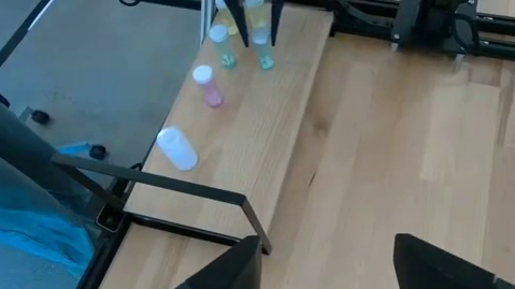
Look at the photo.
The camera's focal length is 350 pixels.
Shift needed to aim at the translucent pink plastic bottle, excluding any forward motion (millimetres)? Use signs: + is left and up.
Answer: 138, 40
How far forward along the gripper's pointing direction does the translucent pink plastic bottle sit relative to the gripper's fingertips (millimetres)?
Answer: 389
